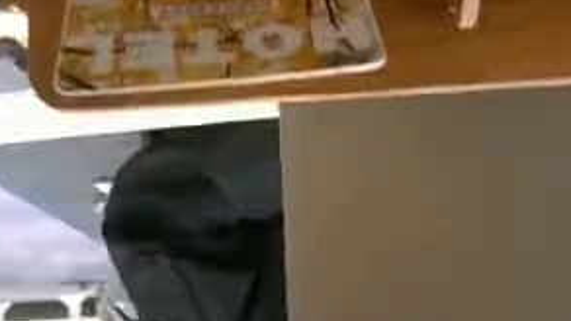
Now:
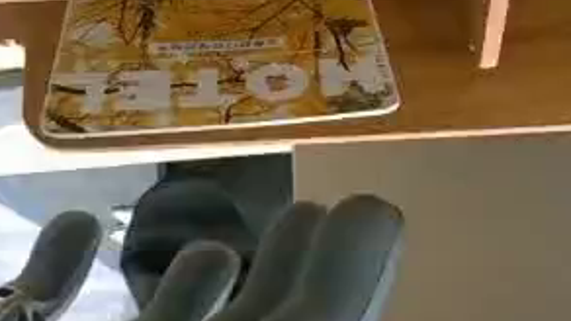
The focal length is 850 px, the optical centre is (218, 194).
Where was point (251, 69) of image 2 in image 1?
[247, 29]
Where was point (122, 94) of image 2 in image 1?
[128, 54]
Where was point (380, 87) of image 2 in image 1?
[367, 44]
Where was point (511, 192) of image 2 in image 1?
[490, 151]
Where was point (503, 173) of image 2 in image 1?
[482, 132]
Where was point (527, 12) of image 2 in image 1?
out of view
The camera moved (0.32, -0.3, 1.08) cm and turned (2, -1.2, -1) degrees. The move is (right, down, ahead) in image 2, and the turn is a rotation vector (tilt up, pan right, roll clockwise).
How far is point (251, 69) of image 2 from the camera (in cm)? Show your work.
Match in image 1: (247, 29)
Lens distortion: small
With the camera's turn undone = (247, 29) rotated by (-2, 1.2, 1) degrees = (267, 60)
Shift in x = 267 - 251 = 16 px
Pixels from centre = 267 - 218 = 49 px
Depth = (focal length × move right - pixels from centre × move ahead) / shift = (850 × 0.32 - 49 × 1.08) / 16 = (272 - 52.92) / 16 = 219.08 / 16 = 13.7 cm
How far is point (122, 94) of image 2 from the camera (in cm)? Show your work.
Match in image 1: (128, 54)
Lens distortion: small
With the camera's turn undone = (128, 54) rotated by (-2, 1.2, 1) degrees = (149, 83)
Shift in x = 149 - 122 = 27 px
Pixels from centre = 149 - 218 = -69 px
Depth = (focal length × move right - pixels from centre × move ahead) / shift = (850 × 0.32 - (-69) × 1.08) / 27 = (272 - (-74.52)) / 27 = 346.52 / 27 = 12.8 cm
